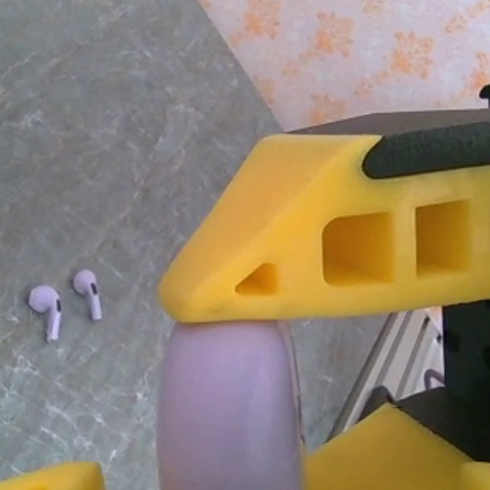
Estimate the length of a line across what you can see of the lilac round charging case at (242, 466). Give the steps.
Physical size: about 2.0 cm
Endpoints: (159, 468), (302, 465)
Size in the image = sqrt((302 - 159)^2 + (468 - 465)^2) = 143 px
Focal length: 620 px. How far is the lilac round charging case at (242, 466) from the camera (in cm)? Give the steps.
Depth = focal length * physical size / size in the image = 620 * 2.0 / 143 = 8.7 cm
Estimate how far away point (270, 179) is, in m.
0.095
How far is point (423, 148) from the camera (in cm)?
8.3
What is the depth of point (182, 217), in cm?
50.5
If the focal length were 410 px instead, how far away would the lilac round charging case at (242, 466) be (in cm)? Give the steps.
Depth = focal length * physical size / size in the image = 410 * 2.0 / 143 = 5.7 cm
